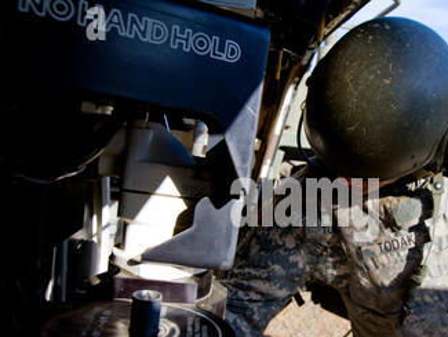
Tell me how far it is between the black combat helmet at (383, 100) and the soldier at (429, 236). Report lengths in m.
~0.324 metres

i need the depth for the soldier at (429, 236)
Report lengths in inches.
~58.1 inches

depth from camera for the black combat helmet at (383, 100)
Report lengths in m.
~1.302 metres

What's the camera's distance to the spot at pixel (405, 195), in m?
~1.498 metres

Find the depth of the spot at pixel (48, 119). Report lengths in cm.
~98.6 centimetres

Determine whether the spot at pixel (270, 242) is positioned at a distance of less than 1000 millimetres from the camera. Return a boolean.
false

